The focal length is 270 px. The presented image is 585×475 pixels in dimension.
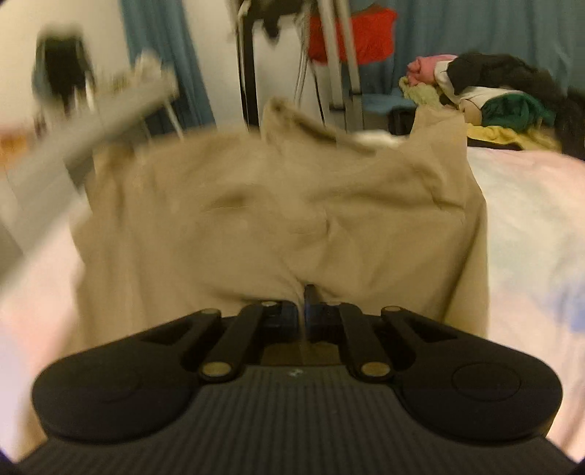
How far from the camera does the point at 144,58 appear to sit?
139.3 centimetres

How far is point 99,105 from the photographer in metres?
0.984

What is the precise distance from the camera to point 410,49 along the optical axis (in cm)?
96.2

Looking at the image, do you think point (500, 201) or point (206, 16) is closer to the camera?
point (500, 201)

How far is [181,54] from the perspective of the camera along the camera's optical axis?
4.618ft

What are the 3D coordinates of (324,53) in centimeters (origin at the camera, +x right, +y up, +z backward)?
(9.3, 59.8, -78.2)

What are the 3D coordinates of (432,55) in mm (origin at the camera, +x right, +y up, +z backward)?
(614, 789, -931)

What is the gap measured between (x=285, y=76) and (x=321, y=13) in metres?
0.758

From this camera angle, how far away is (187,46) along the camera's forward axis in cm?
137.2

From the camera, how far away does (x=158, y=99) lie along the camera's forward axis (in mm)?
1358

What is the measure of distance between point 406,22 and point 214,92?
1.280m

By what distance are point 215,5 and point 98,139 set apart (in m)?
1.090

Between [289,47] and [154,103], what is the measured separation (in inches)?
33.26

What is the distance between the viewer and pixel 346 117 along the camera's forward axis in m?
0.930

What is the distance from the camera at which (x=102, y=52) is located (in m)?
1.185

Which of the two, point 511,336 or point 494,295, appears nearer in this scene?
point 511,336

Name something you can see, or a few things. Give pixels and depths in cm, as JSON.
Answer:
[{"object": "bed", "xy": [530, 219], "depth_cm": 25.1}]

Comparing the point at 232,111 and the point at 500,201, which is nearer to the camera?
the point at 500,201
